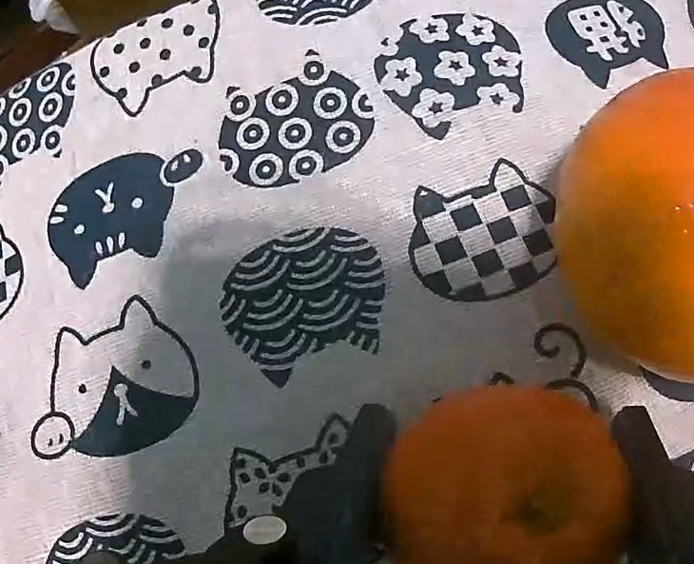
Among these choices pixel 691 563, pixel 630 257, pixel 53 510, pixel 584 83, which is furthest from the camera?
pixel 584 83

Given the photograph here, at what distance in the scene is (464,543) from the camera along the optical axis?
82mm

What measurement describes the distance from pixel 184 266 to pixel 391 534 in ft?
0.276

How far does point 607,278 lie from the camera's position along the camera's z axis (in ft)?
0.319

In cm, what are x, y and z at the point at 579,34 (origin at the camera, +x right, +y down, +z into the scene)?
(6.6, -7.4, 15.2)

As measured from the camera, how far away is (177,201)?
0.148 m

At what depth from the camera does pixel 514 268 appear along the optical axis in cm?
13.8

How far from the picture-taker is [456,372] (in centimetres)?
13.3

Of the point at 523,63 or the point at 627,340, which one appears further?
the point at 523,63

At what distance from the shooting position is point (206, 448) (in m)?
0.130

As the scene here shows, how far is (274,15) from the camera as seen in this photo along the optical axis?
0.154 metres

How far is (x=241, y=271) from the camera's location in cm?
14.3

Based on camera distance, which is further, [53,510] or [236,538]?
[53,510]

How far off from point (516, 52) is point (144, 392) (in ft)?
0.438

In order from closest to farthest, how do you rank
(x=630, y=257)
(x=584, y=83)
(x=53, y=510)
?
(x=630, y=257)
(x=53, y=510)
(x=584, y=83)

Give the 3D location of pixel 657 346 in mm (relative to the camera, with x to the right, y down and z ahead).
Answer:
(56, 12, 96)

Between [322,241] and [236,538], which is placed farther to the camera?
[322,241]

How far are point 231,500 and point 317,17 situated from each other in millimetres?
127

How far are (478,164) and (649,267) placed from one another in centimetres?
6.4

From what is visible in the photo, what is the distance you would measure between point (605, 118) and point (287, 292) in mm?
82

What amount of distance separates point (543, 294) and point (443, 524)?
2.79 inches

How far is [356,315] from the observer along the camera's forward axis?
13.9 centimetres

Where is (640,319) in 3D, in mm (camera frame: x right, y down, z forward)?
(52, 7, 95)
